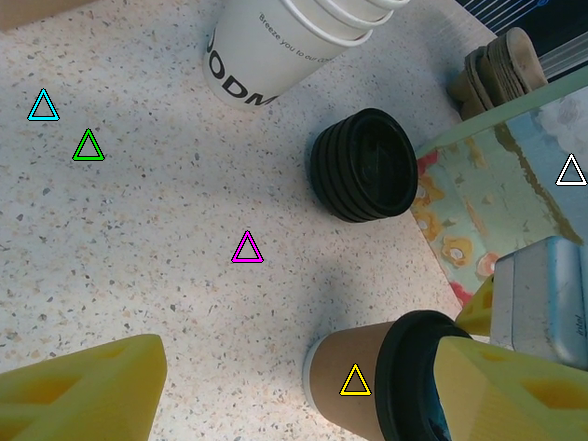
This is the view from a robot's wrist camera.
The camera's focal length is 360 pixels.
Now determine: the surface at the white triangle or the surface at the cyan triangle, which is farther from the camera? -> the surface at the white triangle
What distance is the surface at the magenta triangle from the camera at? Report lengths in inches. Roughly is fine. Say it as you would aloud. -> ten inches
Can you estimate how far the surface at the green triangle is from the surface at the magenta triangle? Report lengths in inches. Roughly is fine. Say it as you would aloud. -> five inches
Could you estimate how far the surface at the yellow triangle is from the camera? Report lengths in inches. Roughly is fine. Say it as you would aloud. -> eight inches
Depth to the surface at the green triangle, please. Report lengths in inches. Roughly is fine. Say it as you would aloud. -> nine inches
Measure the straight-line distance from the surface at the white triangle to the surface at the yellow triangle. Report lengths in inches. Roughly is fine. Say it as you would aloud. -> nine inches
